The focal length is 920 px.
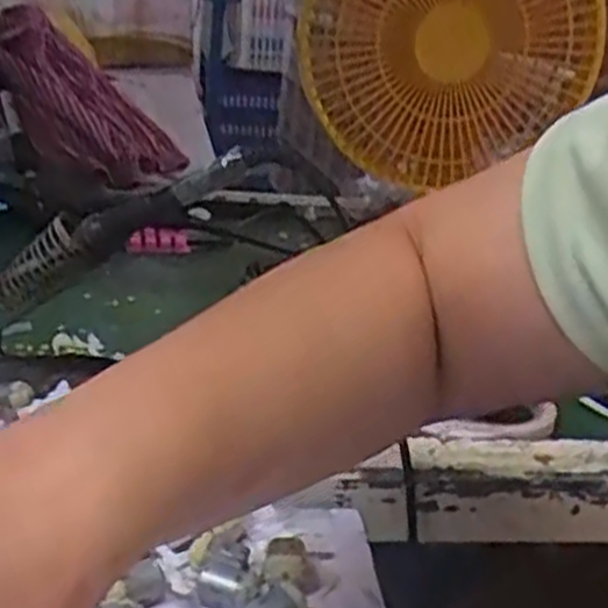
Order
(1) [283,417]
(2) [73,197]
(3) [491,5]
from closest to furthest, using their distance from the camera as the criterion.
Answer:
(1) [283,417]
(3) [491,5]
(2) [73,197]

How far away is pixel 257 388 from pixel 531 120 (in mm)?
480

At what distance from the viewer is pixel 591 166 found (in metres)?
0.29

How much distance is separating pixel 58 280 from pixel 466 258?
0.30 meters

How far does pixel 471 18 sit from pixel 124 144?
0.45m

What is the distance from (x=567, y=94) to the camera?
69.0 cm

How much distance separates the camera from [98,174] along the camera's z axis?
3.197 ft

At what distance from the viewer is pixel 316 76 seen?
665 mm

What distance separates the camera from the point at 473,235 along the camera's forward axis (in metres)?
0.35

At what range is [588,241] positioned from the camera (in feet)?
0.95

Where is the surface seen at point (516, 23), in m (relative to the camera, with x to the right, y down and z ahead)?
(0.153, -0.201, 0.673)

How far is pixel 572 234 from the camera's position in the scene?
11.59 inches

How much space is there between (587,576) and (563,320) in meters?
0.51

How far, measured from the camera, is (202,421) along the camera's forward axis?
0.26 m

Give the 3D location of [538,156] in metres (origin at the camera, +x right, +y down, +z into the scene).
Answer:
(0.081, -0.050, 0.319)

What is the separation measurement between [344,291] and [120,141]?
0.70 metres

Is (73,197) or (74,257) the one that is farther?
(73,197)

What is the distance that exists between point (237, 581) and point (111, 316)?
35.5cm

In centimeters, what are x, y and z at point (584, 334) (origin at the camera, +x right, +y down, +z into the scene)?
(9.3, 1.0, 30.4)

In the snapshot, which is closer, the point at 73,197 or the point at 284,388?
the point at 284,388

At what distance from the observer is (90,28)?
1870mm

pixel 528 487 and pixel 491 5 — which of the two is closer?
pixel 528 487

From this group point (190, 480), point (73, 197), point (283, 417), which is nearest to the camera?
point (190, 480)
